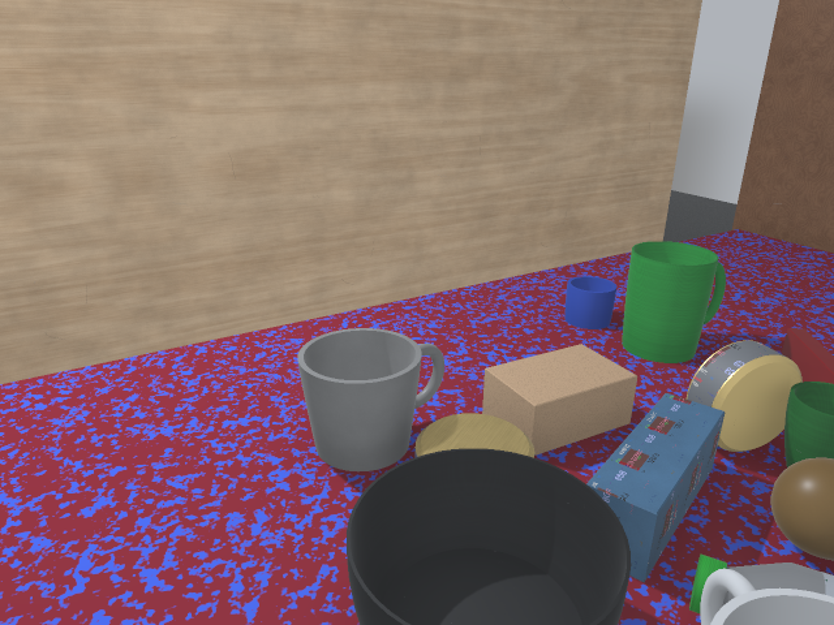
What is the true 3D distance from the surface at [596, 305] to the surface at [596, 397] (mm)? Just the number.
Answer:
223
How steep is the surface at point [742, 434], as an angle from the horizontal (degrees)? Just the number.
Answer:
90
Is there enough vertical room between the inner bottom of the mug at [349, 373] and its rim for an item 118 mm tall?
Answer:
no
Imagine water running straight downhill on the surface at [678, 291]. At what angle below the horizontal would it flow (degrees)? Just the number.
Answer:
89
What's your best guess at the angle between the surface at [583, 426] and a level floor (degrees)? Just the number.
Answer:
90
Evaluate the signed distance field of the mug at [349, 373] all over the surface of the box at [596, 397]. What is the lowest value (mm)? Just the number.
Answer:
34
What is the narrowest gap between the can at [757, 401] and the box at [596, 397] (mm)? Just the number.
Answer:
39
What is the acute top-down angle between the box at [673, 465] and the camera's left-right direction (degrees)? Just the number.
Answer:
51
